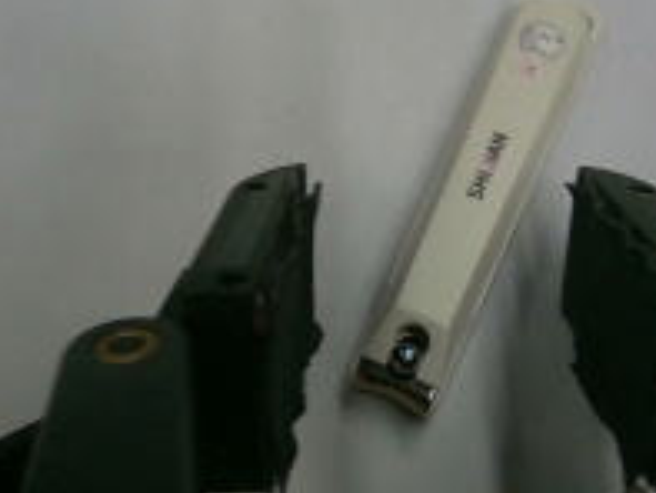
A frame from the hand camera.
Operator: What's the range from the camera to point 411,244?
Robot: 4 in
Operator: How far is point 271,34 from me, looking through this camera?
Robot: 5 in
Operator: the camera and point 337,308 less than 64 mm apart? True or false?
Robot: false
